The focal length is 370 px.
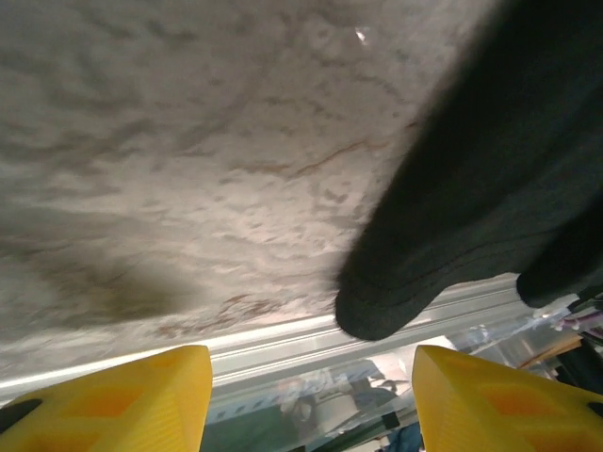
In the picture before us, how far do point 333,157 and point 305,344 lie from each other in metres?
0.108

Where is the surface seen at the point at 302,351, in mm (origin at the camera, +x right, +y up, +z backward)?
(-1, -56, -164)

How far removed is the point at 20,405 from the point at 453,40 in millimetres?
92

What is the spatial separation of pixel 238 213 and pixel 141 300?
36 millimetres

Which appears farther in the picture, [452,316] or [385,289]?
[452,316]

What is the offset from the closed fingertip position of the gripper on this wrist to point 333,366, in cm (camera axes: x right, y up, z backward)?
(1.3, -4.1, -10.8)

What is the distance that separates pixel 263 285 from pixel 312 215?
0.031 metres

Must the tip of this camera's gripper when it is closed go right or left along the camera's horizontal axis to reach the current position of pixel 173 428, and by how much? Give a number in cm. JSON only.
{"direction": "left", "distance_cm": 2.7}

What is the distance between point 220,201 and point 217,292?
3.6 cm

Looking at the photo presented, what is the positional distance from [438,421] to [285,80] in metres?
0.072

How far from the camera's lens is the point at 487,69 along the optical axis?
0.202 feet

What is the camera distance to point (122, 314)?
9.0 cm

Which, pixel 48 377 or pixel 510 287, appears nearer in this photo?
pixel 48 377

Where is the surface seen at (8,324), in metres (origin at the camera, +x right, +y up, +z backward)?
(-0.063, -0.021, -0.078)

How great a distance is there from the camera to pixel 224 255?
8.4cm

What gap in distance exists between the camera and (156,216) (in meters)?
0.066

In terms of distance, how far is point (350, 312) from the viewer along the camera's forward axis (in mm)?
109

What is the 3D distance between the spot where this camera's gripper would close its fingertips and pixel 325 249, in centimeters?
3.0

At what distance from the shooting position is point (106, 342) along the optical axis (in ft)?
0.324

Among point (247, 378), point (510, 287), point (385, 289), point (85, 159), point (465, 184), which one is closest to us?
point (85, 159)

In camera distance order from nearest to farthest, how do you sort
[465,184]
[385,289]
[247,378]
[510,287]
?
[465,184]
[385,289]
[247,378]
[510,287]

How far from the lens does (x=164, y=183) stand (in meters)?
0.060

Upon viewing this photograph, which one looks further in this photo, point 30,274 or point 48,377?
point 48,377

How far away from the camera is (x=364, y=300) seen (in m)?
0.104

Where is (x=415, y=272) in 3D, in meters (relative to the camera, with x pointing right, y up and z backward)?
(0.029, -0.012, -0.097)

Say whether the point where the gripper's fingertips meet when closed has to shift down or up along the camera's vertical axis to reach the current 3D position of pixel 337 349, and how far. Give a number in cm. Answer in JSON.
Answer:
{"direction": "down", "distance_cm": 2.5}

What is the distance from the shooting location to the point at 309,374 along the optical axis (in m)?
0.197
